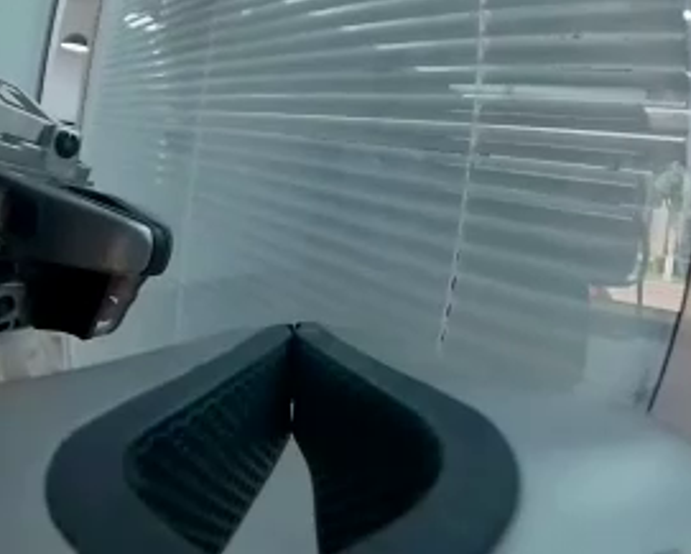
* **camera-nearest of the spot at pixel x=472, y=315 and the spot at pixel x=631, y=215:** the spot at pixel x=631, y=215
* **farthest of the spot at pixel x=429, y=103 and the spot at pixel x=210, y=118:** the spot at pixel x=210, y=118
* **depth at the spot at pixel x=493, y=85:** 0.259 meters
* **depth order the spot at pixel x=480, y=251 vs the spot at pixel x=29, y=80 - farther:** the spot at pixel x=29, y=80
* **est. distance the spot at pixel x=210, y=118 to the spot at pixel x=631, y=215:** 0.469 meters
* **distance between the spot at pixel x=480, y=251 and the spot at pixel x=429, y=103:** 0.125 meters
